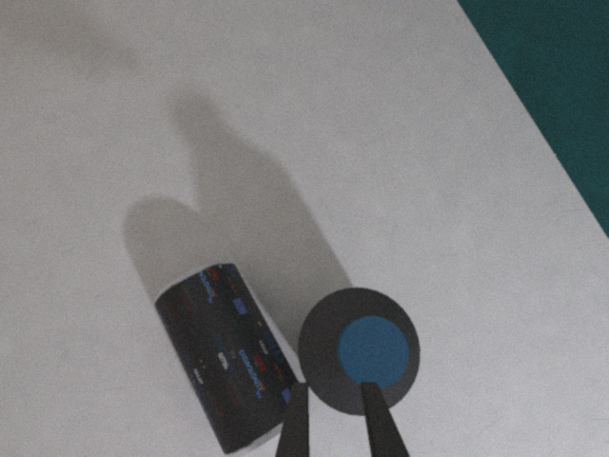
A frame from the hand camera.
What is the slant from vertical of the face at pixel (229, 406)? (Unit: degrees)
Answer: 72
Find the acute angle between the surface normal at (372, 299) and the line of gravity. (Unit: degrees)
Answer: 55
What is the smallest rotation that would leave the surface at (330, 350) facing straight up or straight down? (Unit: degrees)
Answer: 56
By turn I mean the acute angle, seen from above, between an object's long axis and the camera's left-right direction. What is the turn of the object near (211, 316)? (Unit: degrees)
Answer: 60
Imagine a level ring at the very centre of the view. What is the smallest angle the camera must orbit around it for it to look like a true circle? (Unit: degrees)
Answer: 16
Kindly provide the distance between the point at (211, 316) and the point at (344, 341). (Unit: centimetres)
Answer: 11.9
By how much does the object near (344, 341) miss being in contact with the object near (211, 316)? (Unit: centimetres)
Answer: 0.8
